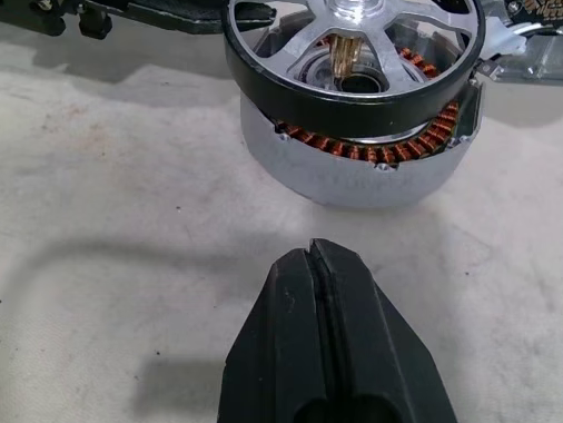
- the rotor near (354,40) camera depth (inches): 5.7
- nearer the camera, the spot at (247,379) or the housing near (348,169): spot at (247,379)
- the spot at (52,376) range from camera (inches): 4.8
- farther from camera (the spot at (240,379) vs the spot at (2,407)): spot at (2,407)
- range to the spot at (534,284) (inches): 5.8
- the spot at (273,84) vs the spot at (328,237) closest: spot at (273,84)
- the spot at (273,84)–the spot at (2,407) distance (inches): 4.7
